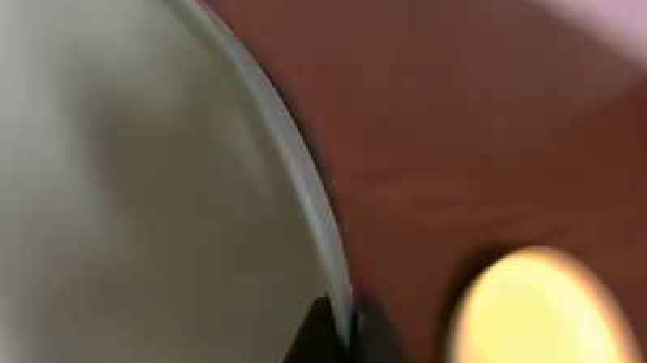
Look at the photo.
Work out how far the spot at 579,81 is from the camera's viewpoint. In cm, please. Format: JSON
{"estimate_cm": 60.6}
Work out how far the spot at 128,18 is from the camera's viewpoint. In cm, please. Format: JSON
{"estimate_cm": 11.5}
Work out how far the spot at 114,303 is from the camera's viewpoint. In cm, please. Format: JSON
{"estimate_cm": 13.8}
Work out how far the spot at 378,206 is from the camera's viewpoint. In cm, please. Format: JSON
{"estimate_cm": 38.3}
Work out how far the spot at 273,349 is from the camera's viewpoint. In cm, please. Format: JSON
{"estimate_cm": 11.7}
